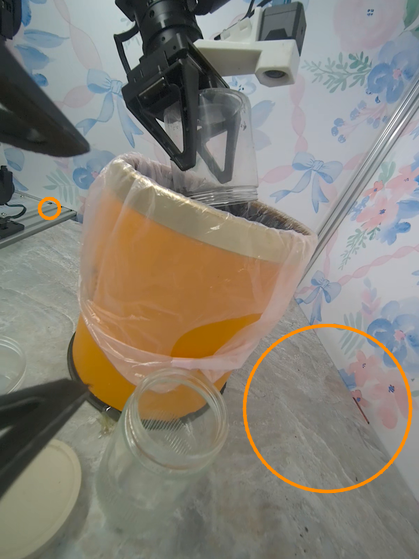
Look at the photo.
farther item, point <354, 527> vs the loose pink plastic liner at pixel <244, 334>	Point <354, 527>.
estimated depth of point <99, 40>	547 mm.
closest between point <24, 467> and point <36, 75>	Point <24, 467>.
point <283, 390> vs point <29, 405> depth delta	332 mm.
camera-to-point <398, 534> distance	286 mm.
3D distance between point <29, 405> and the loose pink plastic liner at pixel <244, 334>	172 mm.
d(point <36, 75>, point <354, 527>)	1036 mm.
